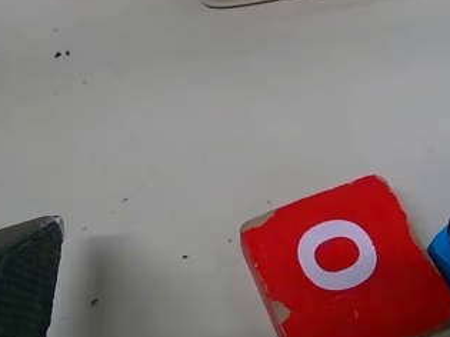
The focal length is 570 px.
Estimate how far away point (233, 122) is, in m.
0.129
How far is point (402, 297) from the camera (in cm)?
9.9
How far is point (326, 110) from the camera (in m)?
0.129
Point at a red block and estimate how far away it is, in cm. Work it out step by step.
Location: (350, 289)
Opposite edges: (267, 306), (418, 244)
Span in pixels = sqrt((418 - 267)^2 + (306 - 244)^2) = 163 px
Real span: about 3.0 cm
Depth = focal length * real span / span in pixels = 570 * 3.0 / 163 = 10.5 cm
